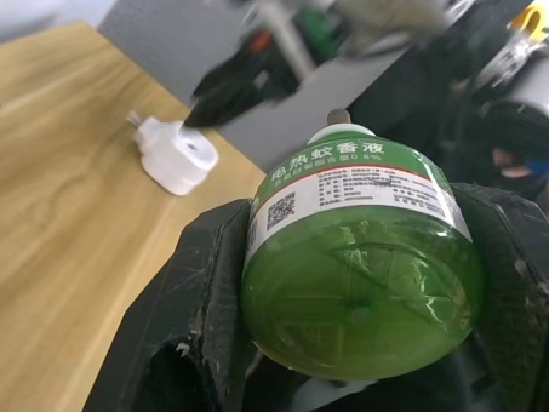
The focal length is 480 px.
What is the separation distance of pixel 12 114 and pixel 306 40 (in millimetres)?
227

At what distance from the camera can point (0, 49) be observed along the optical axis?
1.348 feet

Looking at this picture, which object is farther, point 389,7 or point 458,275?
point 389,7

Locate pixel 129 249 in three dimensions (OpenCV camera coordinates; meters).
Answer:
(-0.106, 0.031, 0.360)

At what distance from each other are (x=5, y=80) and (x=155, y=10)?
0.377 meters

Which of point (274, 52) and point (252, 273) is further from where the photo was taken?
point (274, 52)

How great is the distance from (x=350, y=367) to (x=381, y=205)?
3.1 centimetres

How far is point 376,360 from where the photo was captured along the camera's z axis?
82 millimetres

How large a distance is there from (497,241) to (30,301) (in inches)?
10.68

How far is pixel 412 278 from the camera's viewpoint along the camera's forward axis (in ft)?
0.233

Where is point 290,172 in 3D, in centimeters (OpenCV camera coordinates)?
(0.3, -0.6, 8.6)

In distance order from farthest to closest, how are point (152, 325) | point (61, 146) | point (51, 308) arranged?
1. point (61, 146)
2. point (51, 308)
3. point (152, 325)

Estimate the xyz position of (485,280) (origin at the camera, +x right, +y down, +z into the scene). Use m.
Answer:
(0.034, 0.012, 0.076)

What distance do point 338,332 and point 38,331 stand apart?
0.788 ft

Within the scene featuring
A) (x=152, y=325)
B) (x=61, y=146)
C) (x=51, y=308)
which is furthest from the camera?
(x=61, y=146)

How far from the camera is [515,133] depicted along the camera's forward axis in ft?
1.135

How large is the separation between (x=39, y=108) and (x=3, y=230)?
5.50 inches

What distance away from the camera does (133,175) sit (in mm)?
425

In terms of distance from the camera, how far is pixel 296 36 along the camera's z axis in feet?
1.080

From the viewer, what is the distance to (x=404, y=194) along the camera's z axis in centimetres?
7.3

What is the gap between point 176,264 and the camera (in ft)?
0.241

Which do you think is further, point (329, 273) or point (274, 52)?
point (274, 52)

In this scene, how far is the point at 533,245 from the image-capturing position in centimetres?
6.6
